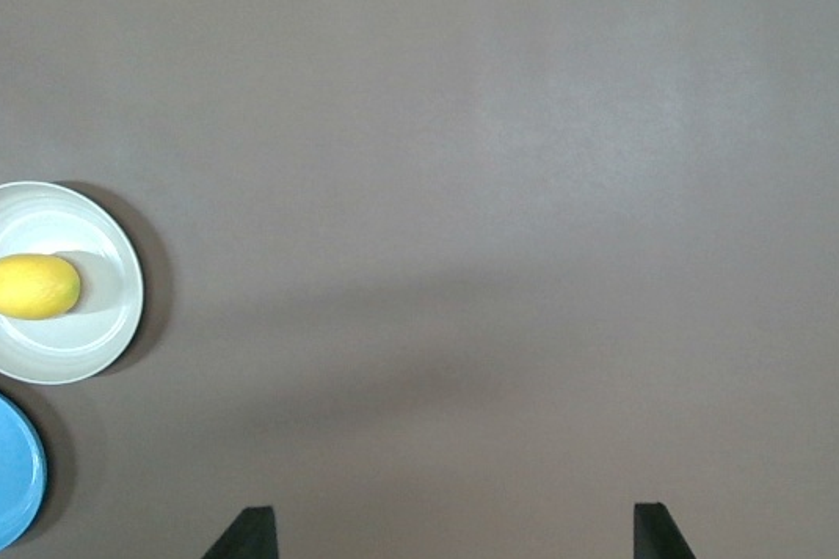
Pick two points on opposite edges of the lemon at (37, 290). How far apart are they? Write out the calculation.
Real size ≈ 5.9 cm
Endpoints: (37, 255), (37, 319)
Apparent size = 319 − 255 = 64 px
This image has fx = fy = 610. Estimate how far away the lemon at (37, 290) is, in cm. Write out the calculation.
Depth = focal length × real size / apparent size = 610 × 5.9 / 64 = 56.2 cm
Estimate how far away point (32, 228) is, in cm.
58.9
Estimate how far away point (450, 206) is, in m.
0.59
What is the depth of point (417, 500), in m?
0.62
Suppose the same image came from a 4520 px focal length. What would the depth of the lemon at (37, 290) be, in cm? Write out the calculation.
Depth = focal length × real size / apparent size = 4520 × 5.9 / 64 = 416.7 cm
